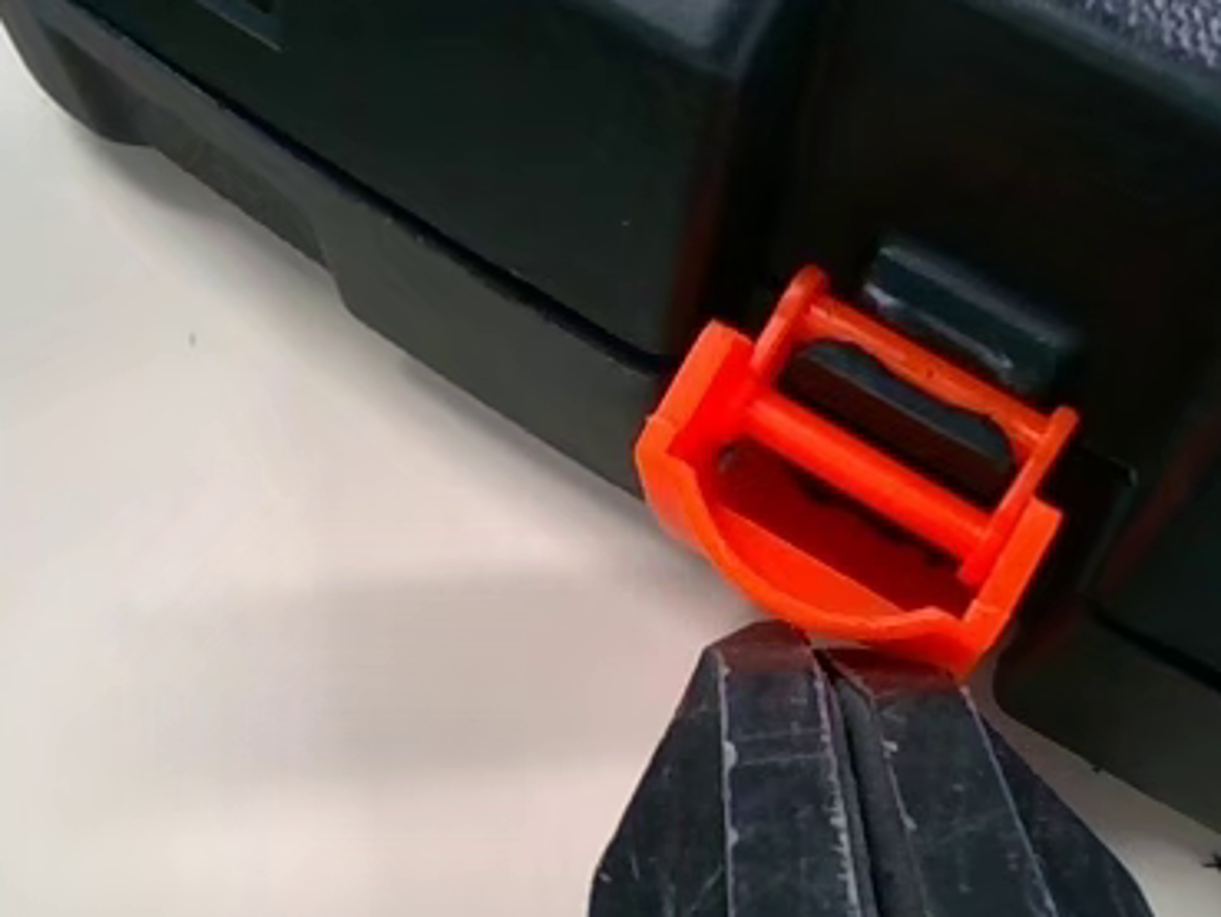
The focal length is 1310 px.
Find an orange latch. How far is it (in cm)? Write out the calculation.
Pixel: (855, 498)
Edge pixels: (674, 378), (1034, 575)
Size in pixels = sqrt((1034 - 674)**2 + (575 - 378)**2) = 410 px
Real size ~ 2.9 cm
Distance from the camera = focal length * real size / size in pixels = 1310 * 2.9 / 410 = 9.3 cm
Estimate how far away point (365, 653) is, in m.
0.127
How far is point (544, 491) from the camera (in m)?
0.135
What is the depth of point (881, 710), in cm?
8.6
